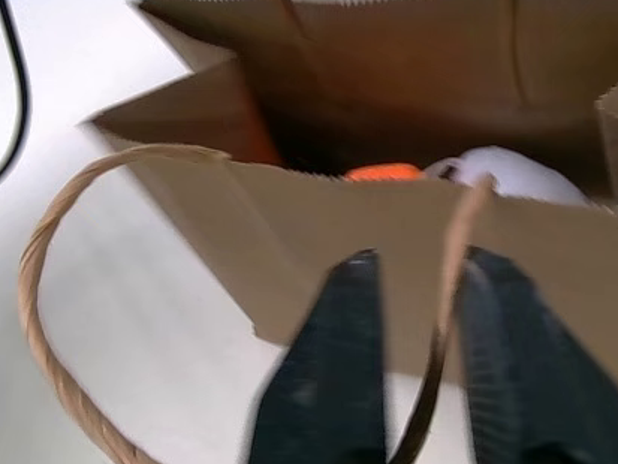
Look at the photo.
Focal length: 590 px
camera-to-pixel column 177, row 169 distance (centimetres)	18.2
pixel column 475, row 277 → pixel column 352, row 261 length (centimetres)	1.8
depth margin pixel column 519, row 87 over pixel column 277, row 184 (centimetres)	5.0
pixel column 352, row 261 distance from lens (centimetres)	8.8
